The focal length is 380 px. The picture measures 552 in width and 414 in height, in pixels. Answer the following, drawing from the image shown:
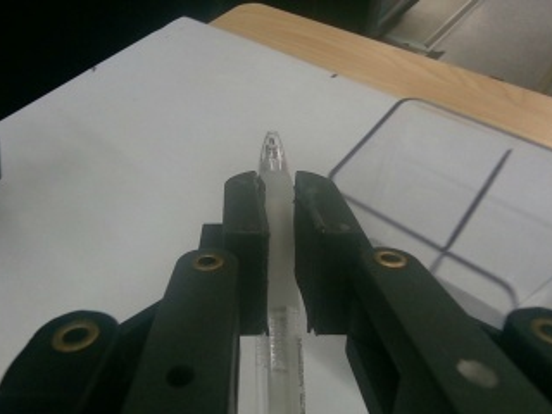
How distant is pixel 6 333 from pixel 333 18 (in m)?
1.444

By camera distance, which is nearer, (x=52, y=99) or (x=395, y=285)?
(x=395, y=285)

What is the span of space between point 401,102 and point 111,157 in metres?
0.236

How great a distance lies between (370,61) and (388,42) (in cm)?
135.9

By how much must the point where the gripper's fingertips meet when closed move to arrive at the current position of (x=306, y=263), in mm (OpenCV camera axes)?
(6, 7, -25)

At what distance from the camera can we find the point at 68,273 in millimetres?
224

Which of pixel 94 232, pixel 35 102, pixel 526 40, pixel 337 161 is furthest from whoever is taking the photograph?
pixel 526 40

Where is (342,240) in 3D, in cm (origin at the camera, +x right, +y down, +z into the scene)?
(1.4, 0.7, 7.9)

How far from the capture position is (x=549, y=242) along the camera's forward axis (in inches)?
9.04

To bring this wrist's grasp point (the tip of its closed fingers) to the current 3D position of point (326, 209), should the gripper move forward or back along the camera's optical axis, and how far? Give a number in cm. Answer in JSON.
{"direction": "back", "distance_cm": 2.4}

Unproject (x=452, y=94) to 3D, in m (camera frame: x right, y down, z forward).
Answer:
(0.159, -0.102, 0.349)

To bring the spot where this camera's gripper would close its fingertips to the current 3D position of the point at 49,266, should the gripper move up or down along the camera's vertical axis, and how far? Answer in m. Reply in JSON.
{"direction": "down", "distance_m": 0.031}

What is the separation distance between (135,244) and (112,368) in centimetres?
19.3

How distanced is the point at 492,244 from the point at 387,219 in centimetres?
6.1

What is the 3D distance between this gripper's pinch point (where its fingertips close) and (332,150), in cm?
17.9

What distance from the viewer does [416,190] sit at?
256 mm

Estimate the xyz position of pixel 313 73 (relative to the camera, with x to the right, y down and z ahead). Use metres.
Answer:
(0.033, -0.120, 0.339)

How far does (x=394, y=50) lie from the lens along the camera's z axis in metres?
0.396

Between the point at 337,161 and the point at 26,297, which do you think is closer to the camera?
the point at 26,297

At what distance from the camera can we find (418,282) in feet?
0.223

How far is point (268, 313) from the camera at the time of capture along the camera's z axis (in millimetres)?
90

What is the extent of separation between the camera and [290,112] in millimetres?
308

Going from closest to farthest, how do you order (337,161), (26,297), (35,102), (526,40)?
1. (26,297)
2. (337,161)
3. (35,102)
4. (526,40)

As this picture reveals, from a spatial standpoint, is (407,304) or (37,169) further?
(37,169)

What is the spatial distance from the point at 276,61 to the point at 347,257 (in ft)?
1.021

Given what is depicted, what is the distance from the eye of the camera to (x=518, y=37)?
5.290 ft

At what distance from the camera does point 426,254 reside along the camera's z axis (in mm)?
226
